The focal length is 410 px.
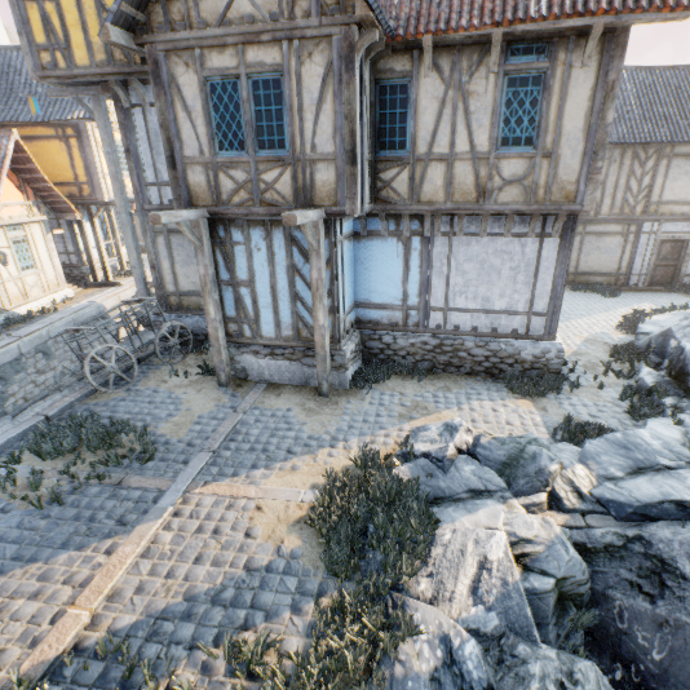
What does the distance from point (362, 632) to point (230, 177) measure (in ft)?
27.1

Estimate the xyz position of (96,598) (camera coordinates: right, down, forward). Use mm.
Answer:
(-2979, 3063, 4957)

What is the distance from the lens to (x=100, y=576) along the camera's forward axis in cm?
525

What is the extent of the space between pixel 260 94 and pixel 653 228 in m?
17.3

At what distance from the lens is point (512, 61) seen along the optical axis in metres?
7.75

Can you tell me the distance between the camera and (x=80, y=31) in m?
10.1

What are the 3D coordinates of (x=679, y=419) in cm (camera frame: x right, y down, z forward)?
(648, 145, 766)

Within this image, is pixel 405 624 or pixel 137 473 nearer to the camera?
pixel 405 624

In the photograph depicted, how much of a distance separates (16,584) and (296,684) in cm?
389

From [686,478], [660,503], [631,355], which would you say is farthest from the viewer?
[631,355]

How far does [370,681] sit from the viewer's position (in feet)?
12.9

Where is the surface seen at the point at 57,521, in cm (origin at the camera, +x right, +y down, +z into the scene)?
(-430, 266, 628)

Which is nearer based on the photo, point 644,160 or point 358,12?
point 358,12

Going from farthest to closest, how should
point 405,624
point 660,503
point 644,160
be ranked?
point 644,160
point 660,503
point 405,624

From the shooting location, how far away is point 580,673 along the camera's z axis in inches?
157

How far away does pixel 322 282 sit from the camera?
865 centimetres

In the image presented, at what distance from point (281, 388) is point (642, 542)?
7573 mm

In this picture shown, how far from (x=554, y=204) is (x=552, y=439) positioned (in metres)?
4.69

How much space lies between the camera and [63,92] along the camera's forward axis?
1138cm

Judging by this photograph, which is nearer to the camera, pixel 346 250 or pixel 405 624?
pixel 405 624

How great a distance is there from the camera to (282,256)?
9.26 metres

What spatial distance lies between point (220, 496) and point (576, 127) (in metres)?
9.20

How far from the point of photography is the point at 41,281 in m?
17.7
